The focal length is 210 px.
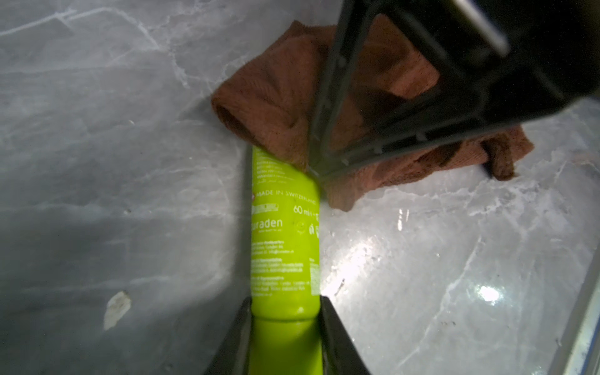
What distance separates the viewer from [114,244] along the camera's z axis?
0.092m

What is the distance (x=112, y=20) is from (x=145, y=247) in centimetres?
11.5

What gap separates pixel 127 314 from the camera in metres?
0.087

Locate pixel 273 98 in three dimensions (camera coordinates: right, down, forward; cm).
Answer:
(-0.9, -4.1, 10.3)

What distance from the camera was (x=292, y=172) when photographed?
98 millimetres

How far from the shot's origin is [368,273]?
0.115 meters

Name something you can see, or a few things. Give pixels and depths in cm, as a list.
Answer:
- brown cloth (276, 97): 10.3 cm
- lime green toothpaste tube (284, 227): 9.1 cm

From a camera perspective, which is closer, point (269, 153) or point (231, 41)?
point (269, 153)

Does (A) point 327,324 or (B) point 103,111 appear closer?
(A) point 327,324

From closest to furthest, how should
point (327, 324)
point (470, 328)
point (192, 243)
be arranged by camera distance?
point (327, 324)
point (192, 243)
point (470, 328)

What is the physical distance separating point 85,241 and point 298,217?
3.62 inches

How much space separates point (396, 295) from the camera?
11.6 centimetres

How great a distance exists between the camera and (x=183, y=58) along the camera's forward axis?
0.117 m

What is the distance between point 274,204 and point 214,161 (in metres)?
0.041

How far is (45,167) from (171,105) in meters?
0.058

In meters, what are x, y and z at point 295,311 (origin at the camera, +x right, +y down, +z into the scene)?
(0.001, 0.046, 0.083)

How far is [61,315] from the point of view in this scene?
0.083 meters

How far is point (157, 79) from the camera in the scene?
0.111m
